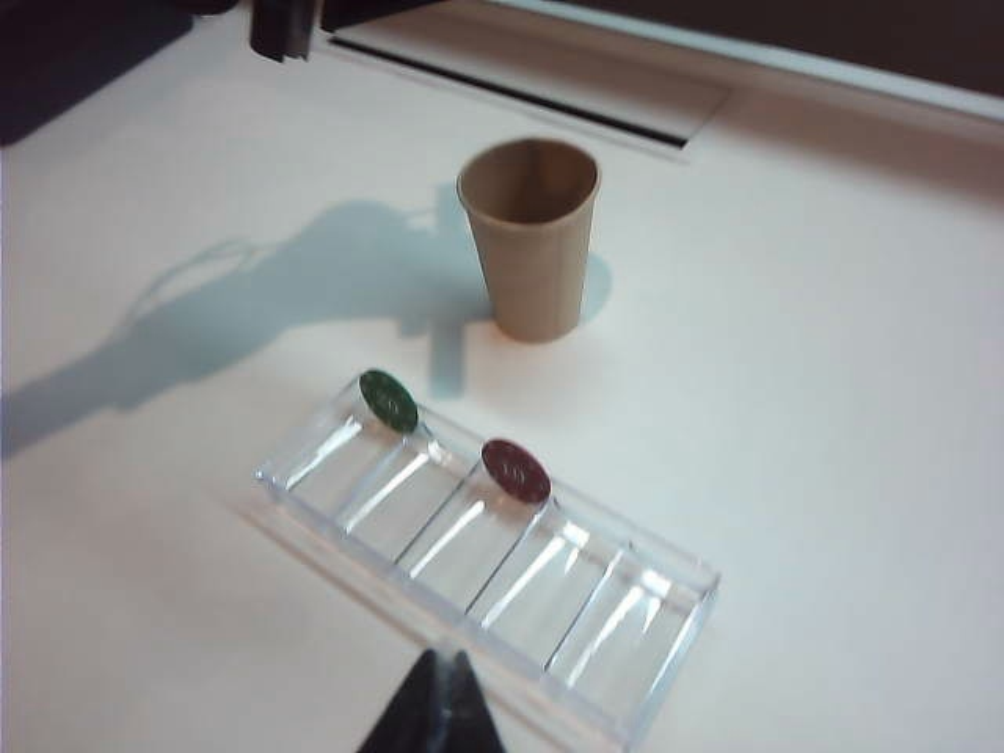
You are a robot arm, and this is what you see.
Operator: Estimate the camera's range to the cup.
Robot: 40.0 centimetres
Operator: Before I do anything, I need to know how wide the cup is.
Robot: 5.9 centimetres
